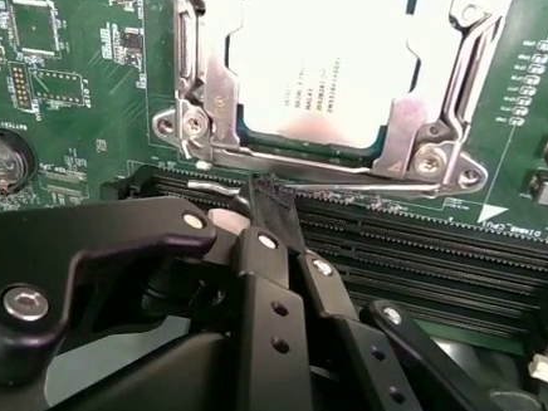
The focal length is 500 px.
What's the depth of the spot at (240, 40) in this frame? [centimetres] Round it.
Approx. 14 centimetres.
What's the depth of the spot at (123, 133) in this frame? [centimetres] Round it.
Approx. 17 centimetres.
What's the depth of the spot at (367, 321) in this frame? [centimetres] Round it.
Approx. 12 centimetres.
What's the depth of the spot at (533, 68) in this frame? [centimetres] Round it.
Approx. 13 centimetres.
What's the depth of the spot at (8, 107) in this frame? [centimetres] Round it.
Approx. 17 centimetres.
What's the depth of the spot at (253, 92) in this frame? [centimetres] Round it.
Approx. 14 centimetres.
